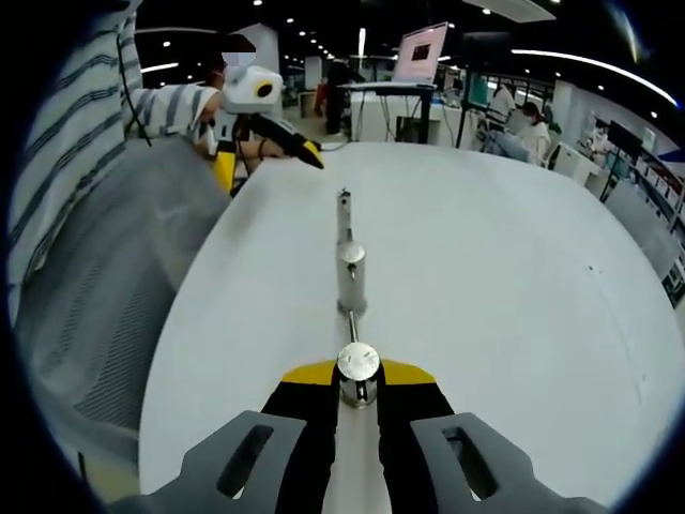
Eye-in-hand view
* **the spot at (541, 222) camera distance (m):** 0.298
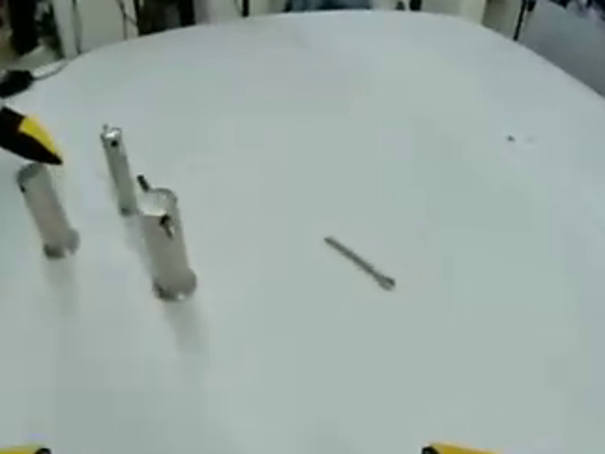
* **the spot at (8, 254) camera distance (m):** 0.220
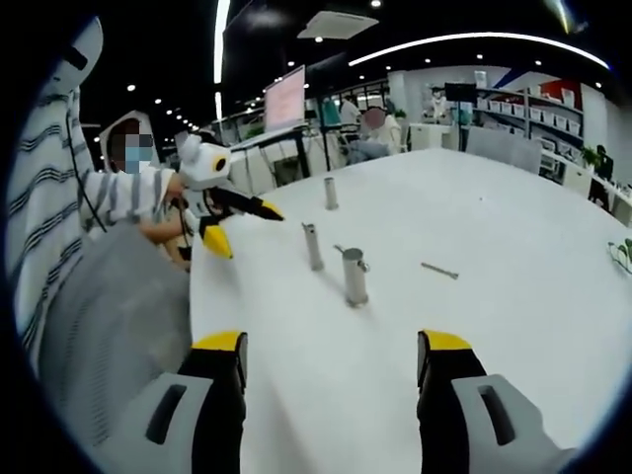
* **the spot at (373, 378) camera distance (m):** 0.145
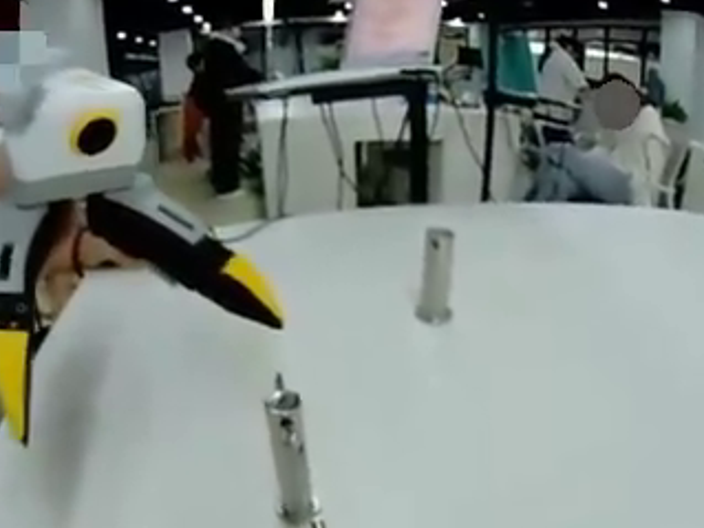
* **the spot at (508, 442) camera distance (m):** 0.219
